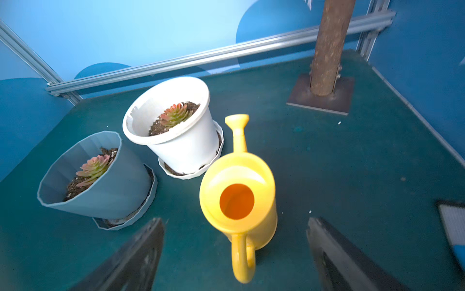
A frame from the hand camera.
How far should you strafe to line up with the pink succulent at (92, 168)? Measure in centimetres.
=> 26.4 cm to the left
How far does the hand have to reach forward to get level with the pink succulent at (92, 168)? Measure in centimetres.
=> around 18.4 cm
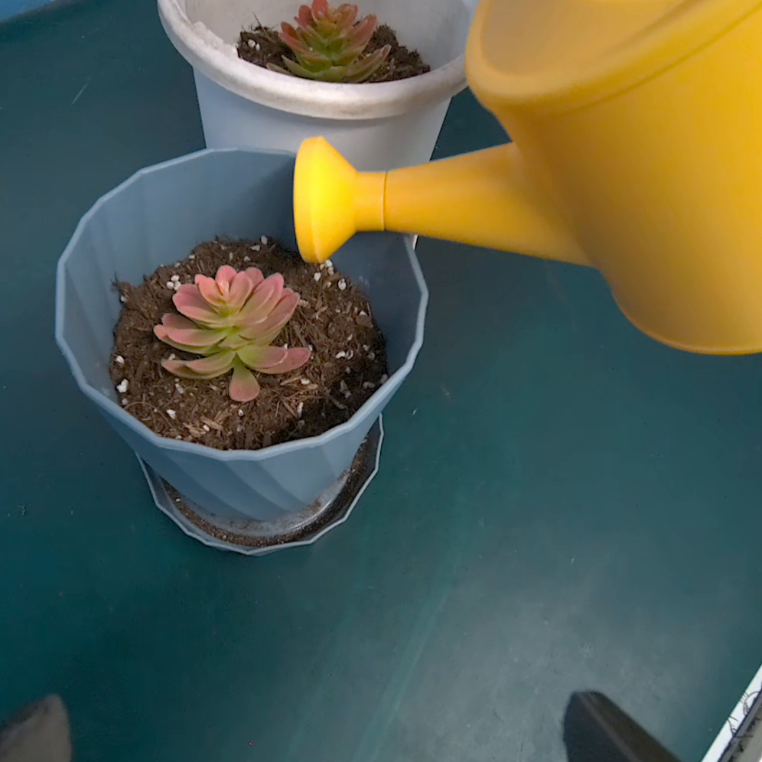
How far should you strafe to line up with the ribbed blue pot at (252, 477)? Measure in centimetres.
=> 2.3 cm to the left
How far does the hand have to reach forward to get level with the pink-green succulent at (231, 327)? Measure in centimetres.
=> around 14.0 cm
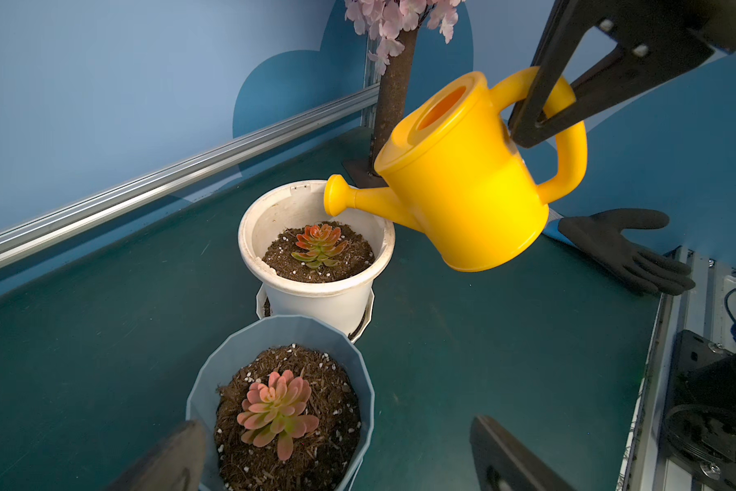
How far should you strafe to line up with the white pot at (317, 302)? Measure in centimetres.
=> 2.0 cm to the left
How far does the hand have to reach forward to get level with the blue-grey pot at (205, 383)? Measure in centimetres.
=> around 9.1 cm
